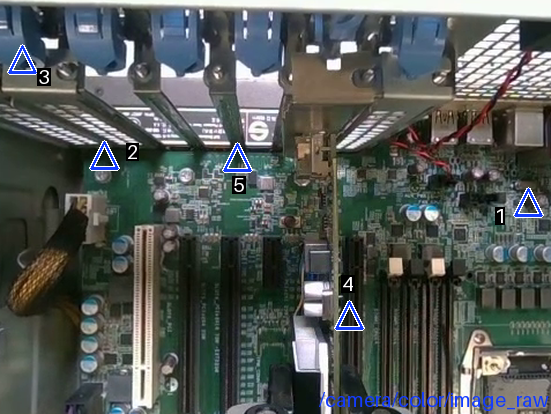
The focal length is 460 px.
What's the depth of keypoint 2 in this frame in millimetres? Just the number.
231
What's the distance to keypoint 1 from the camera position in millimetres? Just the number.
236
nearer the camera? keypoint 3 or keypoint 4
keypoint 3
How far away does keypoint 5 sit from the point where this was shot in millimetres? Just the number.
233
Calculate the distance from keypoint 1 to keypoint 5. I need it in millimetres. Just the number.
154
